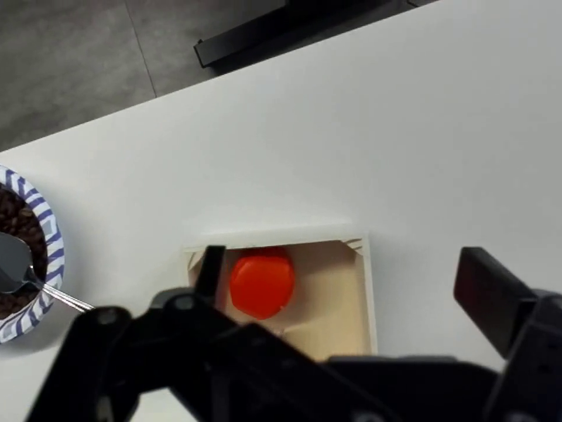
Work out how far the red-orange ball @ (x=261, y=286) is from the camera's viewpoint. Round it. Judging by eye, the red-orange ball @ (x=261, y=286) is 0.32 m from the camera.
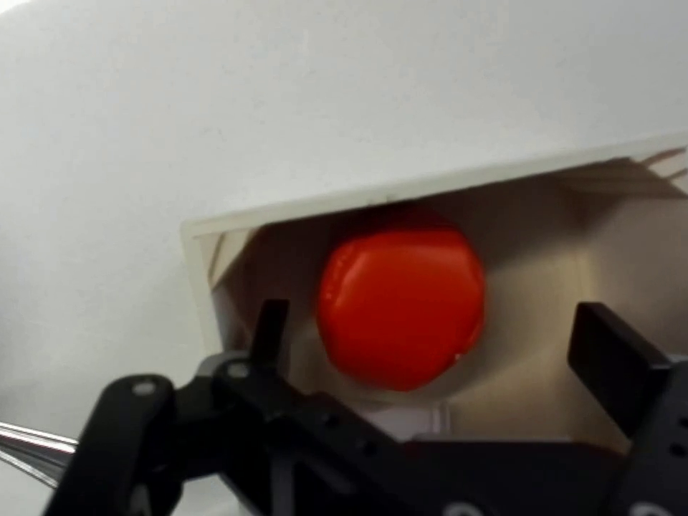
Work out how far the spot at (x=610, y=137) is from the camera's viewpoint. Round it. Judging by eye, the spot at (x=610, y=137) is 0.19 m from the camera.
